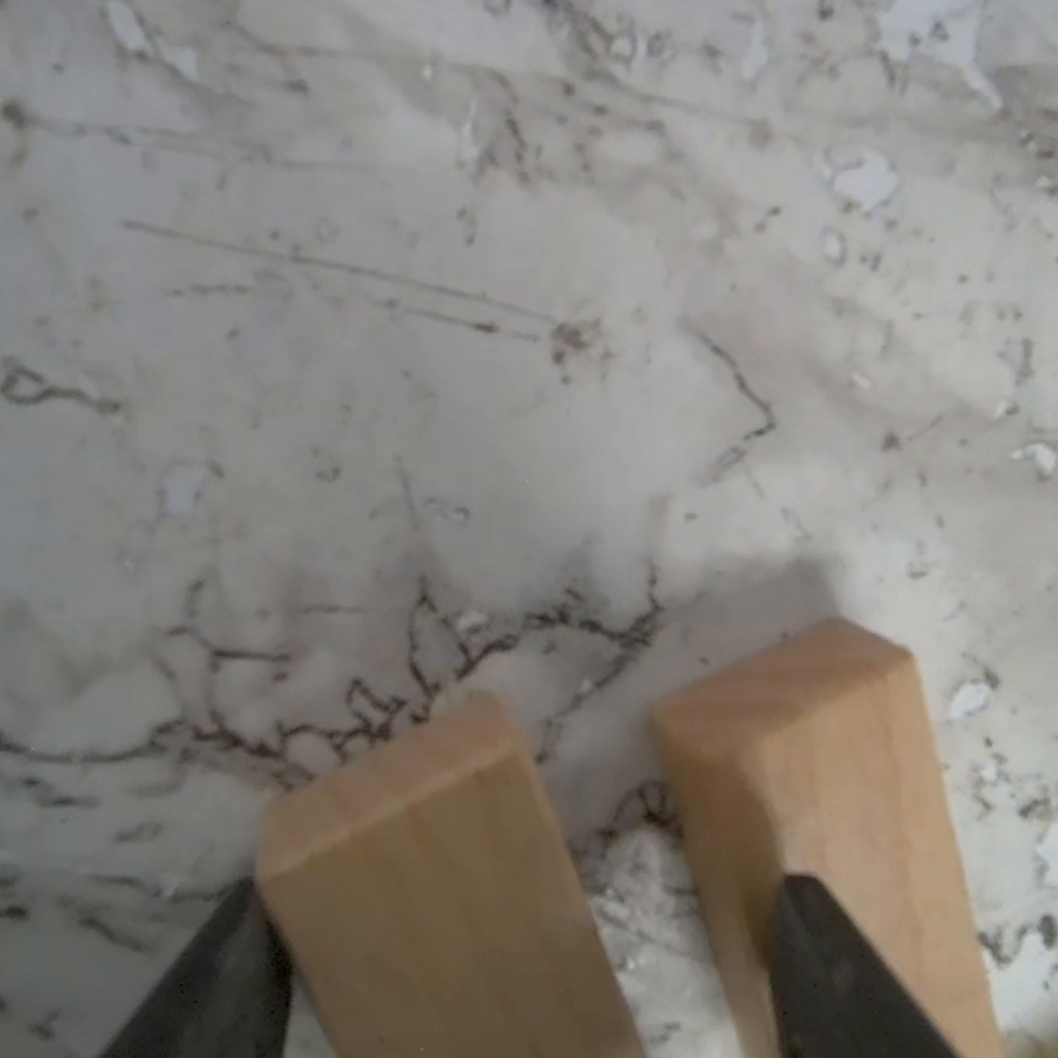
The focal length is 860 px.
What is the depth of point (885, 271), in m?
0.111
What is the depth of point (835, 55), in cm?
10.7
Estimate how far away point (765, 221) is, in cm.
10.6
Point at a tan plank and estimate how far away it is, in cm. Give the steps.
Pixel: (417, 876)
Opposite edges: (331, 1040), (595, 931)
Size in the image = sqrt((595 - 331)^2 + (1040 - 931)^2) = 286 px
Physical size: about 2.7 cm
Depth = focal length * physical size / size in the image = 860 * 2.7 / 286 = 8.1 cm
